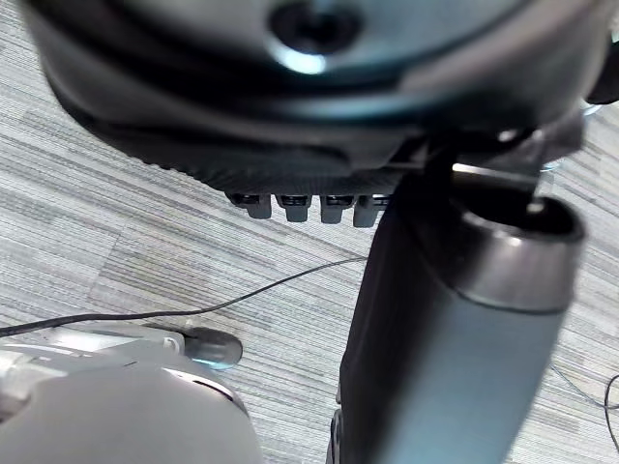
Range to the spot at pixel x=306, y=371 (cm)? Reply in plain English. The spot at pixel x=306, y=371 is at a depth of 58.7 cm.
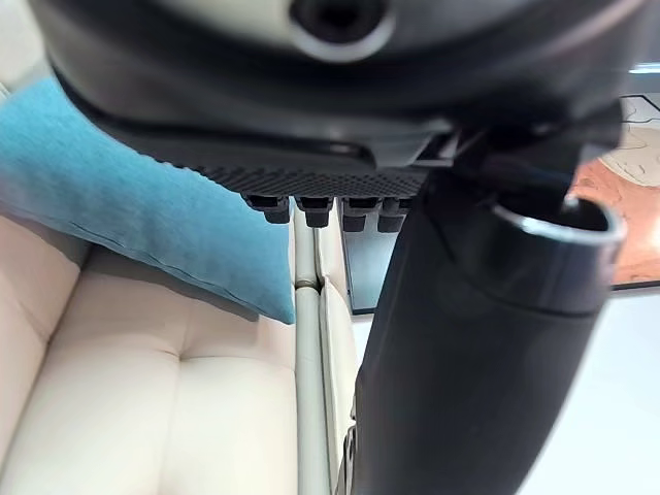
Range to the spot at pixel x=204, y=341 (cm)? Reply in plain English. The spot at pixel x=204, y=341 is at a depth of 43.7 cm.
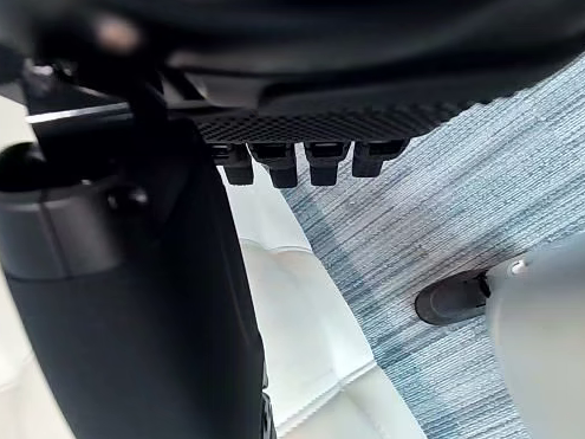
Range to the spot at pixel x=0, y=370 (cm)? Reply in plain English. The spot at pixel x=0, y=370 is at a depth of 36.2 cm.
